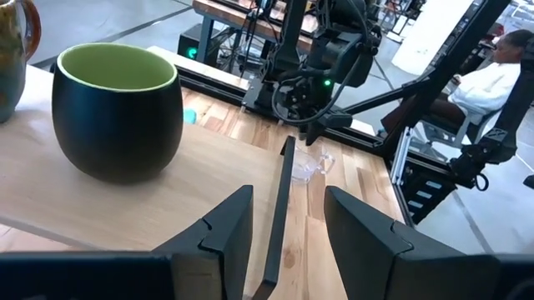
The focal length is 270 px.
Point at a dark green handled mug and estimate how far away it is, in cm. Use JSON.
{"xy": [118, 107], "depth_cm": 19.6}
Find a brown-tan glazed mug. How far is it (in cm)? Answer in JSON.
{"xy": [19, 42], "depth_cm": 24.0}
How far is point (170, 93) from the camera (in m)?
0.219
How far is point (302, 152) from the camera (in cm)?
66.2
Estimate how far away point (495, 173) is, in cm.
314.0
